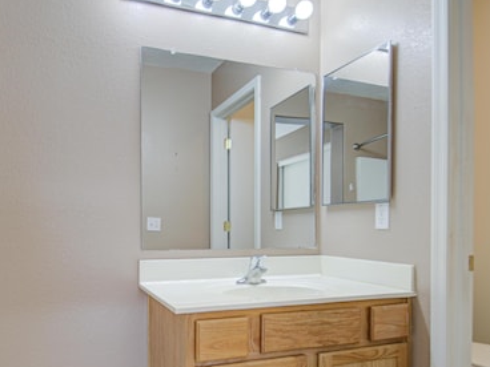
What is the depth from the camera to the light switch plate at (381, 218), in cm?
166.7
